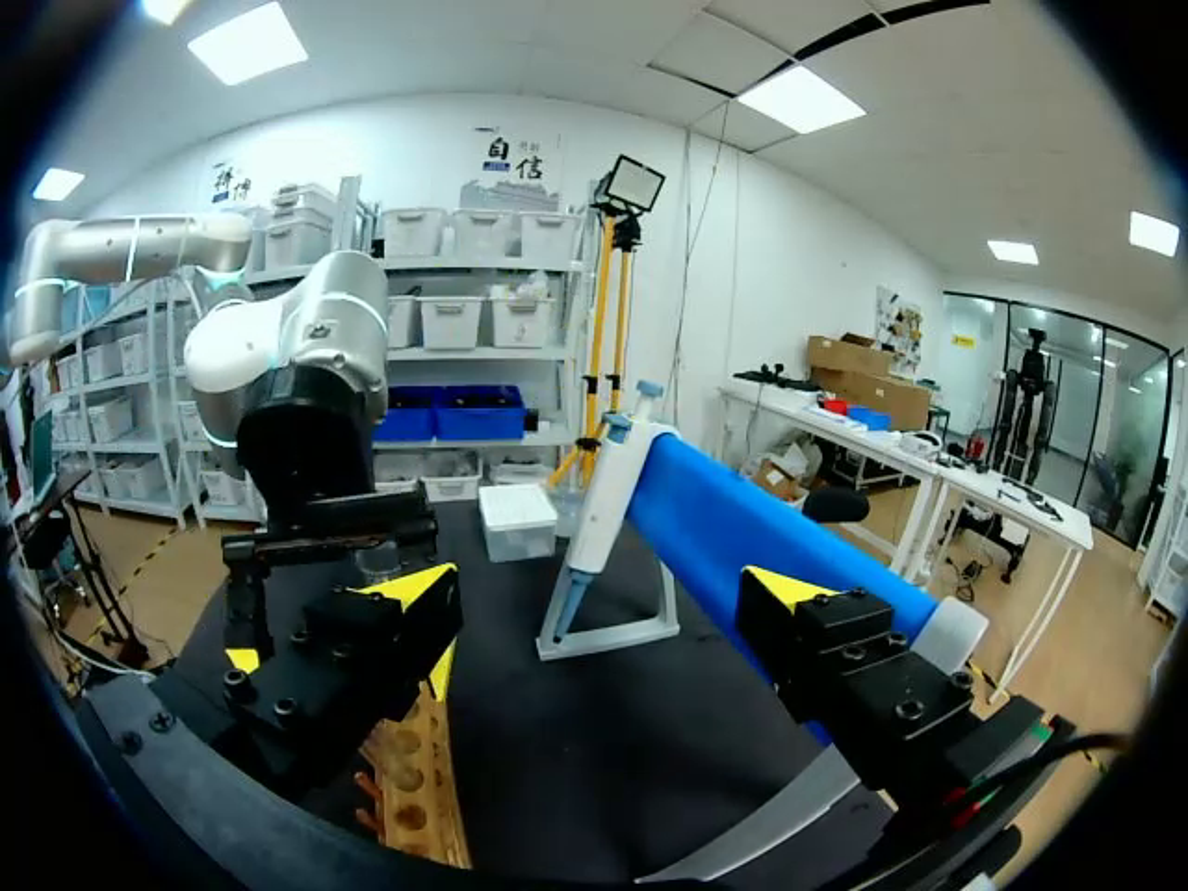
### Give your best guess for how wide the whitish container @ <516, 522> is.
Roughly 11 cm.

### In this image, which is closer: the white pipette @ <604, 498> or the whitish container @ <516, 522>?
The white pipette.

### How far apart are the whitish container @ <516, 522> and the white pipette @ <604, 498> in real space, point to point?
Roughly 30 cm.

